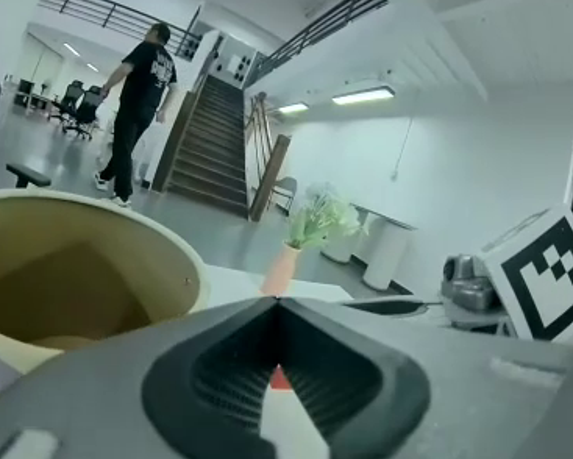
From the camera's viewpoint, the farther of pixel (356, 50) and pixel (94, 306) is pixel (356, 50).
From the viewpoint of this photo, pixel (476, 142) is 2.01 m away.
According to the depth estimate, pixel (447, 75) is 2.11 m from the camera.
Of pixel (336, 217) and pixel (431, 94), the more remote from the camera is pixel (431, 94).
